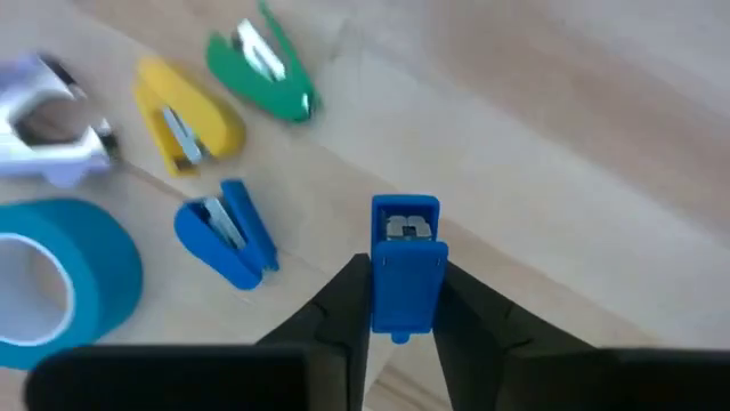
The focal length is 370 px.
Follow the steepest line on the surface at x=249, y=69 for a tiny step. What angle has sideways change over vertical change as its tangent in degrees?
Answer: 86°
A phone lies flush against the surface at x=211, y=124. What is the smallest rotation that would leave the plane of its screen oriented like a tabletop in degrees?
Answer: 3°
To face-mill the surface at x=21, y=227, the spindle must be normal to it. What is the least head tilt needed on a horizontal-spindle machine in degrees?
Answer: 81°
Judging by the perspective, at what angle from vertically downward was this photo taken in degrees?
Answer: 10°
